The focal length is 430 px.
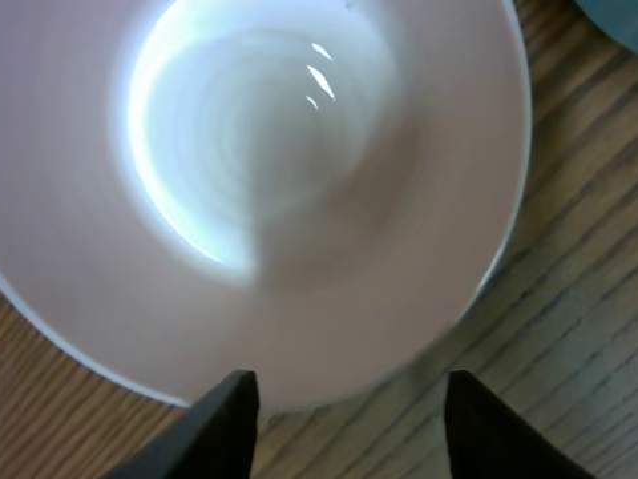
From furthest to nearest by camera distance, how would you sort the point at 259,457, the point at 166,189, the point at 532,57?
the point at 259,457, the point at 166,189, the point at 532,57

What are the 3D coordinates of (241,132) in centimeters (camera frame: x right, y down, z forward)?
(-2.3, -3.2, 13.2)

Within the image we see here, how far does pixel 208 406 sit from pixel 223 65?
0.310ft

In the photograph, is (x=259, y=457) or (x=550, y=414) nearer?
(x=550, y=414)

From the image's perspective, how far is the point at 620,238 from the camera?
12.3 centimetres

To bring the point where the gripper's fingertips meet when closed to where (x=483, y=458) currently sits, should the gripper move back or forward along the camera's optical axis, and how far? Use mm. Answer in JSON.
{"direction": "back", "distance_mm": 27}

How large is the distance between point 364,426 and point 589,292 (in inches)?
3.43

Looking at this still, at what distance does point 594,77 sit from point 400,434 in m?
0.128

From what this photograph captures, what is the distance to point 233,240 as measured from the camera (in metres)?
0.141

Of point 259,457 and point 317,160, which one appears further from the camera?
point 259,457

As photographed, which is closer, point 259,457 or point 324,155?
point 324,155

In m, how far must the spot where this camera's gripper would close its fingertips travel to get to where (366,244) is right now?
0.053

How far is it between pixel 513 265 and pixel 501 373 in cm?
3.7

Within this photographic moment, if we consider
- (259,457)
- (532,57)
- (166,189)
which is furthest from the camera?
(259,457)

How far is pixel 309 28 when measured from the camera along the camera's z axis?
122 millimetres

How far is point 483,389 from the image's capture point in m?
0.080

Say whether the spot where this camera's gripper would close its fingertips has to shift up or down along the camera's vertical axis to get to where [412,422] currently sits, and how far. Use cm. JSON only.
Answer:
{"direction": "down", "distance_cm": 2.9}

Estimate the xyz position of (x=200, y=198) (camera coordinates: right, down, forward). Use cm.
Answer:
(-3.7, -1.3, 13.8)

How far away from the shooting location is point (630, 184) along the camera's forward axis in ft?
0.390

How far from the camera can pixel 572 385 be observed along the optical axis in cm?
13.7

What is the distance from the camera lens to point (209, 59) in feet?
0.414

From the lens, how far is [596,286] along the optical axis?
128 mm

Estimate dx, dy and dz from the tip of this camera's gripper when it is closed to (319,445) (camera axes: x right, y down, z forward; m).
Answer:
(-0.005, 0.040, 0.062)

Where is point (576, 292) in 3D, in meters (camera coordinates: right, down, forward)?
(0.080, 0.016, 0.129)

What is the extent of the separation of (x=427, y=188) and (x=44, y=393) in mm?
160

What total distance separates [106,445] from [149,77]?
13.7 cm

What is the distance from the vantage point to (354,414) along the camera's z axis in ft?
0.496
